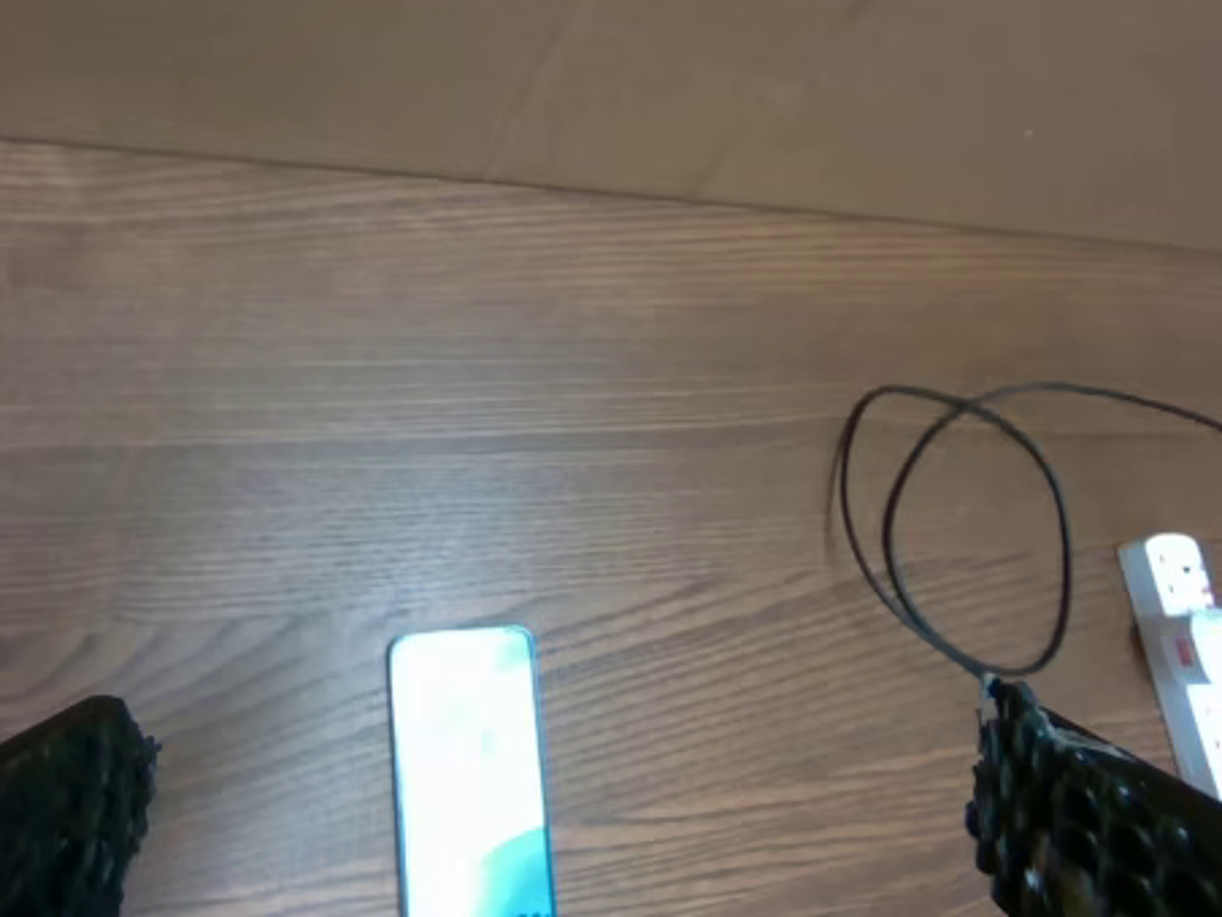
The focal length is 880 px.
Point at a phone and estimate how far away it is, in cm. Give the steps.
Location: (463, 672)
Edges: (397, 779), (542, 770)
Size in the image = √((542 − 397)² + (779 − 770)²) = 145 px
Physical size ≈ 7.5 cm
Depth = focal length × physical size ÷ size in the image = 880 × 7.5 ÷ 145 = 45.5 cm
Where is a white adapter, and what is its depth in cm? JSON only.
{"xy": [1196, 637], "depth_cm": 59.9}
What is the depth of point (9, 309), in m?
0.434
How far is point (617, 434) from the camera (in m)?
0.538
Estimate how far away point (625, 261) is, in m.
0.575
